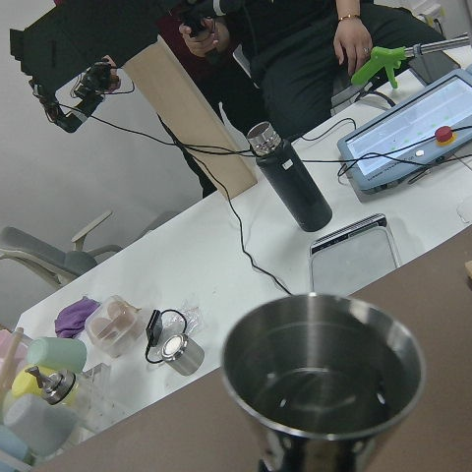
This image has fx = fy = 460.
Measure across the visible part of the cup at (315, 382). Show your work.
Physical span ≈ 8.5 cm
Edges: (225, 382), (424, 382)
Span in pixels = 424 − 225 = 199 px
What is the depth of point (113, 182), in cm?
245.4
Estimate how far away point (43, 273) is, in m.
1.54
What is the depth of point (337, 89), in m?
1.35
